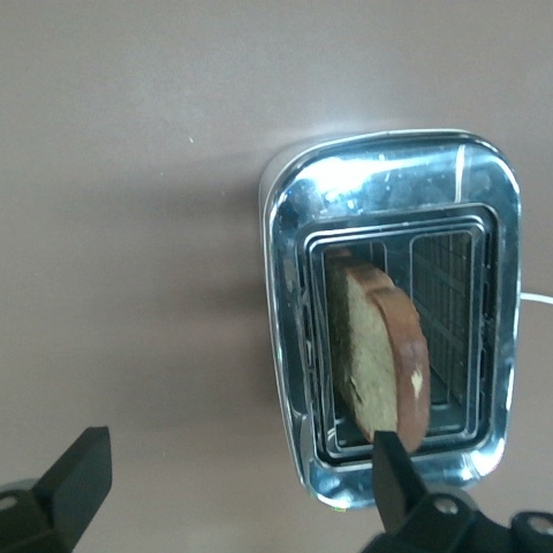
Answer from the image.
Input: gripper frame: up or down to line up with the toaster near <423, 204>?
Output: up
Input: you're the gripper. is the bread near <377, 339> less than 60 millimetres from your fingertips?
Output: no
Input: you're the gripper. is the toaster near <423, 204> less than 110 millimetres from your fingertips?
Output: no
